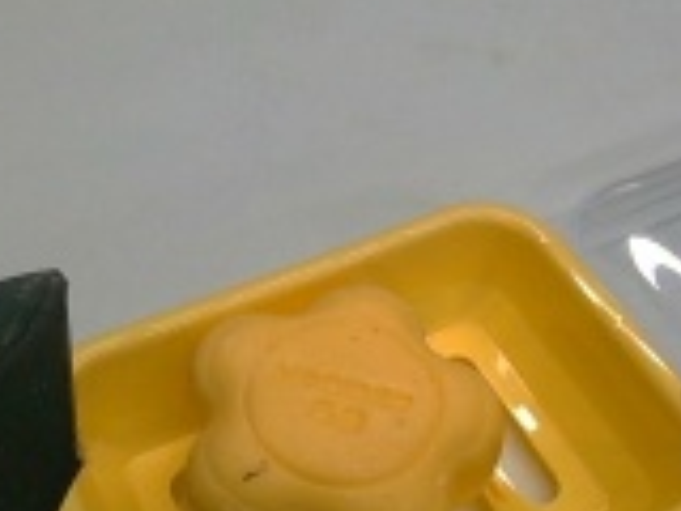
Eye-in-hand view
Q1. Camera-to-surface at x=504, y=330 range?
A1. 23.0cm

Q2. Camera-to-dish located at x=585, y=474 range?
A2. 21.0cm

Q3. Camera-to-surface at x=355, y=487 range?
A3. 16.6cm

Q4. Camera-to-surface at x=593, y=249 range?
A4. 26.7cm

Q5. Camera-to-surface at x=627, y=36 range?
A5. 33.2cm

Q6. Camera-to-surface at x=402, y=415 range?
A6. 17.6cm

